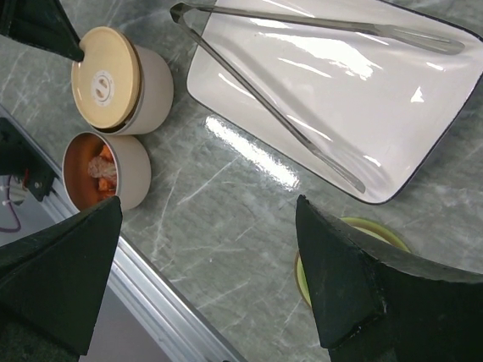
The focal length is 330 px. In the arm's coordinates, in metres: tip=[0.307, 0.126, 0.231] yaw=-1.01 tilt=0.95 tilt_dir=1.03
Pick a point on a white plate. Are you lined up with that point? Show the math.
White plate: at (374, 100)
Spot straight below the gripper: (323, 172)
Offset right in the image ≈ 0.040 m
Offset up in the image ≈ 0.066 m
Image right, in the arm's axes = (cos(yaw), sin(yaw)) = (cos(-1.01), sin(-1.01)) = (0.532, -0.847)
Image up, in the arm's axes = (-sin(yaw), cos(yaw)) = (0.847, 0.532)
Move = offset right × image right + offset up × image up = 0.040 × (0.532, -0.847) + 0.066 × (0.847, 0.532) = (0.077, 0.001) m
Goal = tip + move = (0.307, 0.126) + (0.077, 0.001) = (0.384, 0.127) m
Distance to move = √(0.077² + 0.001²) = 0.077 m
Lined up (within 0.02 m)? 0.077 ≥ 0.02, so no
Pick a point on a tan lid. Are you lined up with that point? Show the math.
Tan lid: at (105, 80)
Spot straight below the gripper: (323, 172)
Offset right in the image ≈ -0.243 m
Offset up in the image ≈ 0.100 m
Image right, in the arm's axes = (cos(yaw), sin(yaw)) = (cos(-1.01), sin(-1.01)) = (0.532, -0.847)
Image up, in the arm's axes = (-sin(yaw), cos(yaw)) = (0.847, 0.532)
Move = offset right × image right + offset up × image up = -0.243 × (0.532, -0.847) + 0.100 × (0.847, 0.532) = (-0.045, 0.259) m
Goal = tip + move = (0.307, 0.126) + (-0.045, 0.259) = (0.262, 0.385) m
Distance to move = √((-0.045)² + 0.259²) = 0.263 m
Lined up (within 0.02 m)? 0.263 ≥ 0.02, so no
